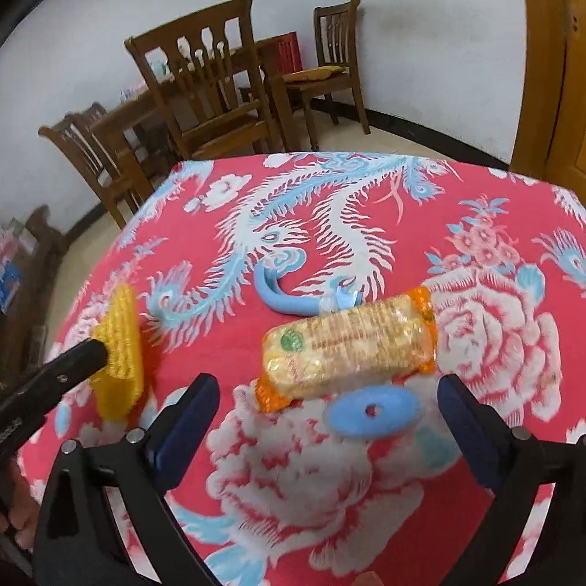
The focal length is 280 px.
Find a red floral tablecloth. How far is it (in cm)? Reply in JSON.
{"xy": [288, 473], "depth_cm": 12.4}
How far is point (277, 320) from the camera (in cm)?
18.0
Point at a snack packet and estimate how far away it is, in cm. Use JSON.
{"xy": [349, 345], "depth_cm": 14.0}
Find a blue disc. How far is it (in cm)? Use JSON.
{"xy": [374, 413], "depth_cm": 13.7}
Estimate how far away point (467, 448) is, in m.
0.08
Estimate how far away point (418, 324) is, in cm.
14.6
